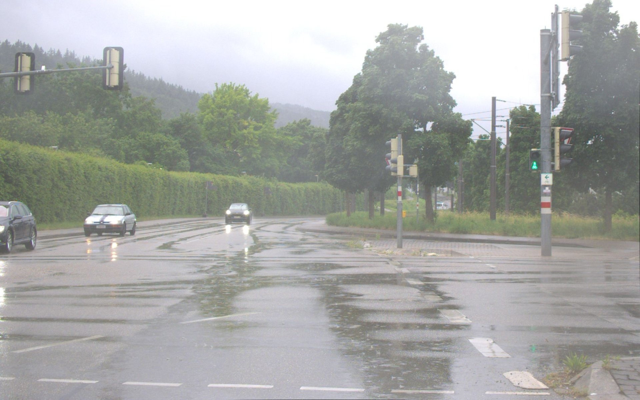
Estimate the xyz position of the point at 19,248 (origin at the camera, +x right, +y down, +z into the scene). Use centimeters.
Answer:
(-833, 146, 3186)

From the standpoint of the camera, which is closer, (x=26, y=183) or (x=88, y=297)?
(x=88, y=297)

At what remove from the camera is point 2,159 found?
166ft

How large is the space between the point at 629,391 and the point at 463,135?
4383cm

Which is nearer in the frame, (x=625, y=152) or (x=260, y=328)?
(x=260, y=328)

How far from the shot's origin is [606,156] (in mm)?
44118

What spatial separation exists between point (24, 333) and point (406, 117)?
3953cm

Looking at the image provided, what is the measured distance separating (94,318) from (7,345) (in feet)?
10.0

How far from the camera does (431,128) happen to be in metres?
53.8

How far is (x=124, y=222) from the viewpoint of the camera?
48206 mm

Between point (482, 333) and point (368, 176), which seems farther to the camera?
point (368, 176)

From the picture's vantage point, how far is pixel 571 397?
8705 millimetres

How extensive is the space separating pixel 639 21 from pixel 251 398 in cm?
3820

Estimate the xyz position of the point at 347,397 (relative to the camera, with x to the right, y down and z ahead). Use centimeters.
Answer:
(22, 150, 855)

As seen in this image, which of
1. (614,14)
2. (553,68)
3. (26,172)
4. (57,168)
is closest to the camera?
(553,68)

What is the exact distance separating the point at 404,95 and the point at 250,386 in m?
43.5

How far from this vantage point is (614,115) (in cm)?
4403

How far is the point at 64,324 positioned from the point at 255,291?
510 centimetres

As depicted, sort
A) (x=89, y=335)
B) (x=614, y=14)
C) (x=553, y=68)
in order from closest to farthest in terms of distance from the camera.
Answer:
(x=89, y=335) → (x=553, y=68) → (x=614, y=14)

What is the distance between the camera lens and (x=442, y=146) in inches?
2019

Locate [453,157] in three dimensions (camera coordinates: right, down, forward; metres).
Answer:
(6.01, -1.71, 50.71)

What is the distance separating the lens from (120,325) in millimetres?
13275

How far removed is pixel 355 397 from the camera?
8.52 meters
